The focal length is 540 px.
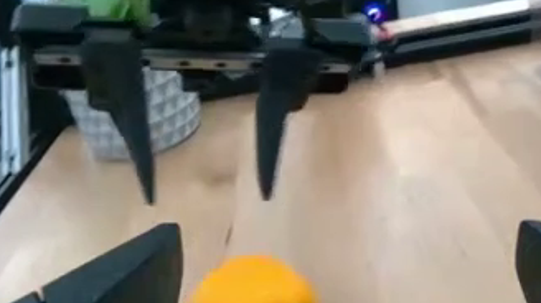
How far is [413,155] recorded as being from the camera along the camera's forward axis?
466mm

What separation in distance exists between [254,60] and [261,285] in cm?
12.4

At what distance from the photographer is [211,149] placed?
1.812 ft

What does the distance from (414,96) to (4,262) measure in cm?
41.9

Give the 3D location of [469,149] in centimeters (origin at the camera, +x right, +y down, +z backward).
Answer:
(17.4, -0.2, -45.6)

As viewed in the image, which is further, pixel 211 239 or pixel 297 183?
pixel 297 183

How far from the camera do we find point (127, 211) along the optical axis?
0.479m

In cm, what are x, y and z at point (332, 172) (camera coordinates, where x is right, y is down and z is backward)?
(5.5, 1.8, -46.9)

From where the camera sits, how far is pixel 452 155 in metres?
0.454

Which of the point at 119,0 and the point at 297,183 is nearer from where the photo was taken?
the point at 297,183

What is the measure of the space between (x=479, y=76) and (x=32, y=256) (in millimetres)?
476

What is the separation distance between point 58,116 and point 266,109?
46.1cm

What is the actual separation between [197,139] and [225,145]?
4.3cm

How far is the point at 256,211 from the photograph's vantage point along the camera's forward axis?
0.441 m

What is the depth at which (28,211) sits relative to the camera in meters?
0.516

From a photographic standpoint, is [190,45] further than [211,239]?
No

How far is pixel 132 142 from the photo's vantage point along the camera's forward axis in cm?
27.2

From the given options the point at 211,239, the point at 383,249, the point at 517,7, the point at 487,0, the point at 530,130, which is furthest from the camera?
the point at 487,0

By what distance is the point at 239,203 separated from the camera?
0.456 metres

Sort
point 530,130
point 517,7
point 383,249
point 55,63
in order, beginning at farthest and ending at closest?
point 517,7, point 530,130, point 383,249, point 55,63

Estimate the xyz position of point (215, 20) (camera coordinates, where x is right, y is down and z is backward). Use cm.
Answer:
(-2.8, -6.8, -27.9)

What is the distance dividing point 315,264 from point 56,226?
24.8 centimetres

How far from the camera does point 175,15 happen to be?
0.283 metres
